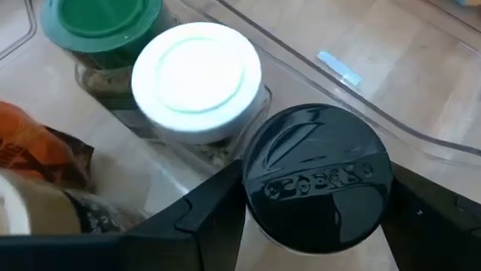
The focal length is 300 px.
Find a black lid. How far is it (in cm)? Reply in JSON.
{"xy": [315, 177], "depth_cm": 8.2}
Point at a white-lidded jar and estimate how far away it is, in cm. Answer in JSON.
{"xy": [197, 77], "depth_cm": 10.3}
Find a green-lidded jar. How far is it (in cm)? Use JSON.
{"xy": [101, 8], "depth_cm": 11.2}
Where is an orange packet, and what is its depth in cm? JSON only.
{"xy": [18, 146], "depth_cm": 13.0}
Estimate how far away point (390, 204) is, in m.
0.09
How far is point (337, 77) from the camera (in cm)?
23.4
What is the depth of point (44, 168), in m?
0.15
